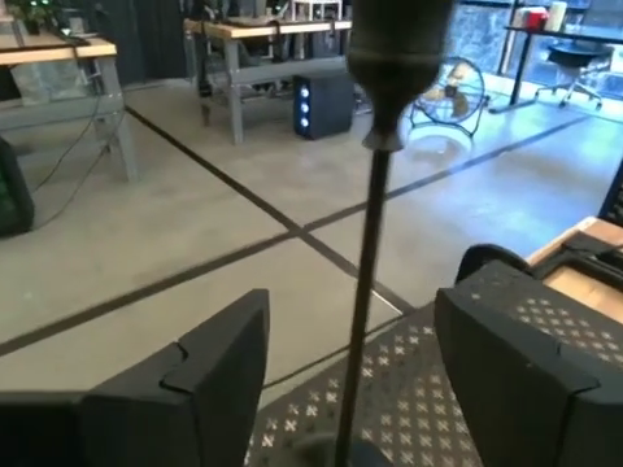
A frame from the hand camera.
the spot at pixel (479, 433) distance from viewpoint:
0.083 m
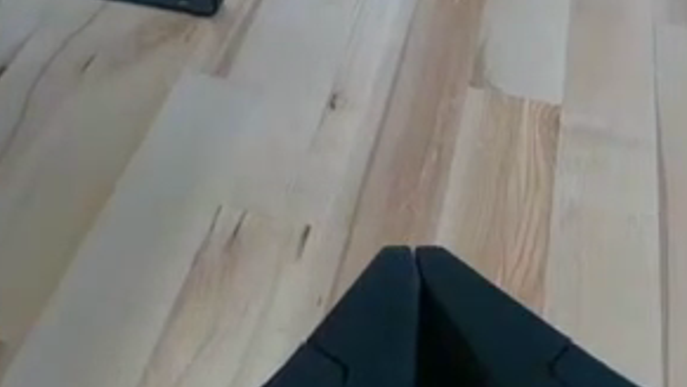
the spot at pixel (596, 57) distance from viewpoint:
0.394 m
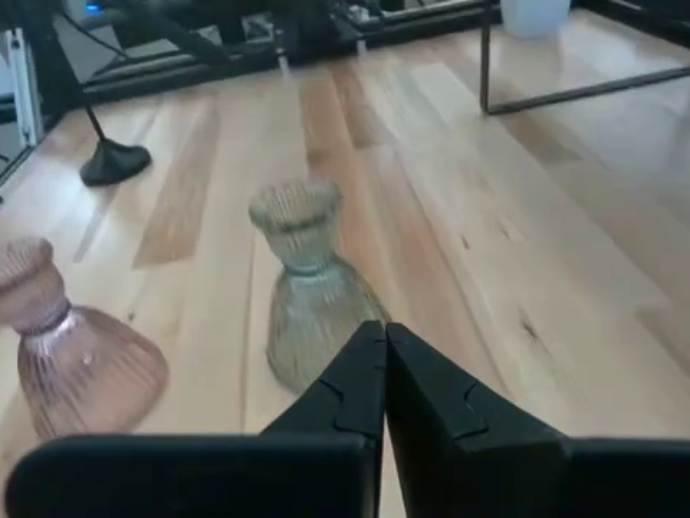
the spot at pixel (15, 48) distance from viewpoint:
0.554 m
